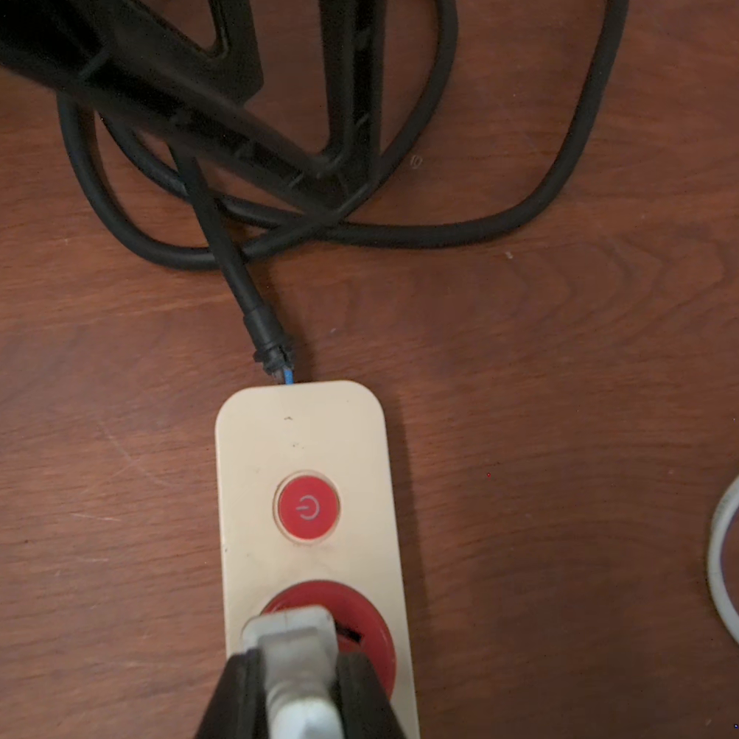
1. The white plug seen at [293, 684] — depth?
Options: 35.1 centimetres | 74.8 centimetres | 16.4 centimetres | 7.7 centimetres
7.7 centimetres
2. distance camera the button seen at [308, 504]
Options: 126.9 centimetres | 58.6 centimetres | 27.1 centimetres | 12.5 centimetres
12.5 centimetres
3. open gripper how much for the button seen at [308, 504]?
1.6 centimetres.
